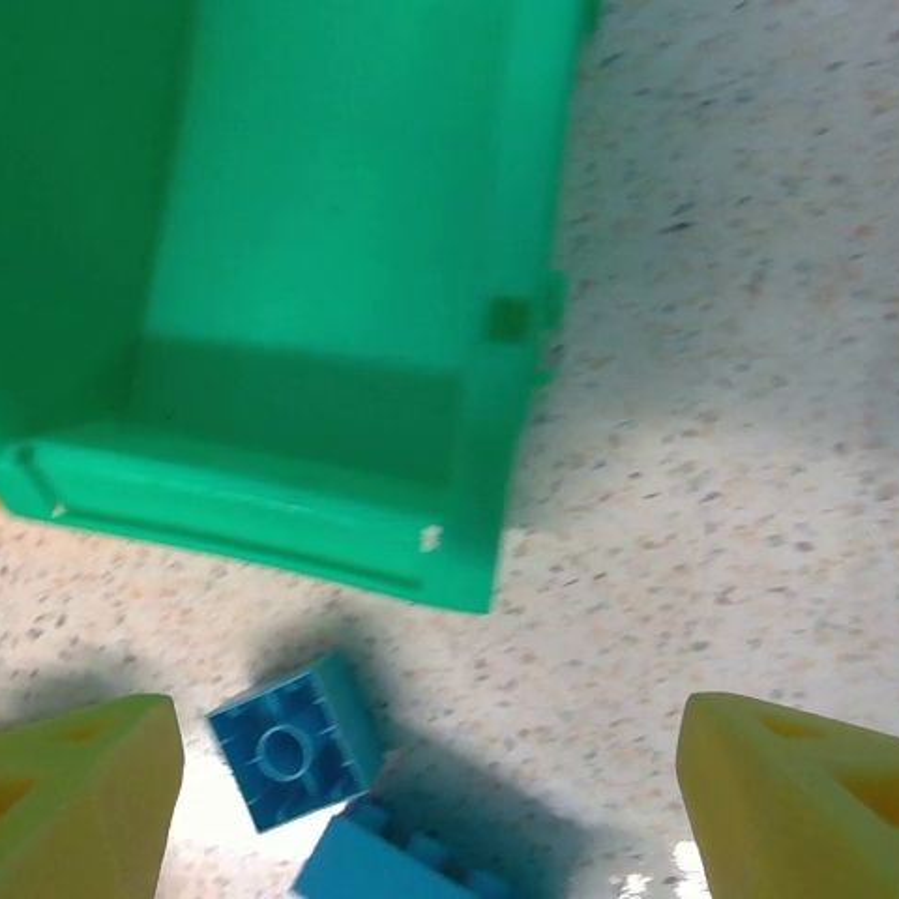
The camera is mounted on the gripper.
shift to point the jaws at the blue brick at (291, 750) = 3.3 cm left, 7.3 cm down
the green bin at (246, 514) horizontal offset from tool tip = 3.8 cm left
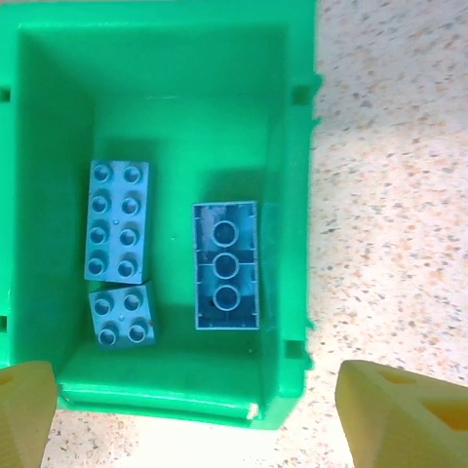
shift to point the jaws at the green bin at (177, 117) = 0.9 cm left, 3.8 cm up
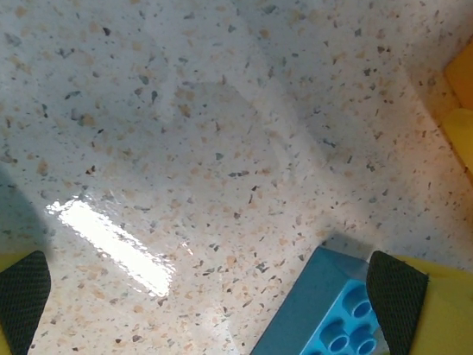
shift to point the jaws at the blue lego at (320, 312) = 4.2 cm right, 3.7 cm down
